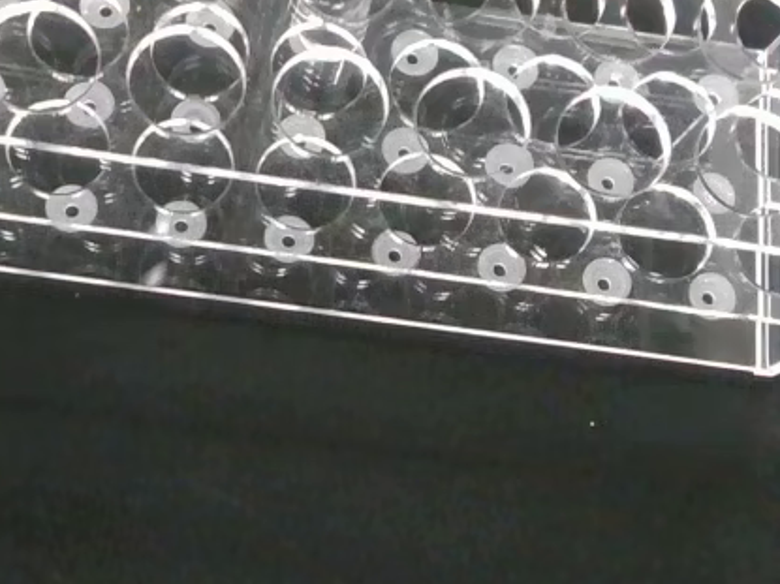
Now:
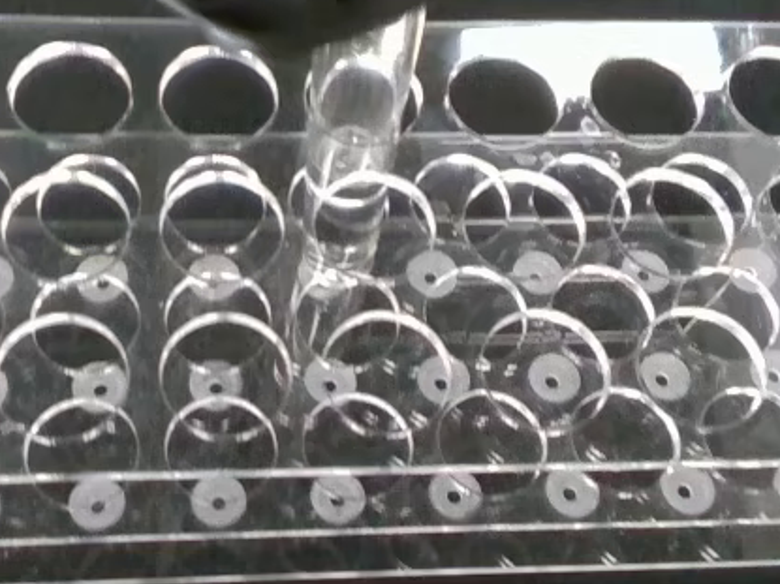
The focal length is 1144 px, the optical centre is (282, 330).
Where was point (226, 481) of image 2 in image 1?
[190, 207]
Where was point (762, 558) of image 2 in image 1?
[659, 352]
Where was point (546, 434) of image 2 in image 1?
[487, 211]
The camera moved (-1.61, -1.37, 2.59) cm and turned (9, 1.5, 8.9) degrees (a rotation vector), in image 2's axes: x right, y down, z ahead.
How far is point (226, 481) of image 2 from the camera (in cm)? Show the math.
Same point in image 1: (190, 207)
Lens distortion: small
Corrected for the turn = (190, 207) rotated by (-9, -1.5, -8.9) degrees = (156, 404)
Disparity in y = 404 - 481 = -77 px
Pixels from centre = 404 - 330 = 74 px
Depth = (focal length * move down - pixels from centre * move ahead) / disparity = (1144 * (-1.37) - 74 * 2.59) / (-77) = (-1567.28 - 191.66) / (-77) = -1758.94 / (-77) = 22.8 cm
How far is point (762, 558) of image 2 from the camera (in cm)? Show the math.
Same point in image 1: (659, 352)
Lens distortion: small
Corrected for the turn = (659, 352) rotated by (-9, -1.5, -8.9) degrees = (643, 475)
Disparity in x = 643 - 762 = -119 px
Pixels from centre = 643 - 282 = 361 px
Depth = (focal length * move right - pixels from centre * move ahead) / disparity = (1144 * (-1.61) - 361 * 2.59) / (-119) = (-1841.84 - 934.99) / (-119) = -2776.83 / (-119) = 23.3 cm
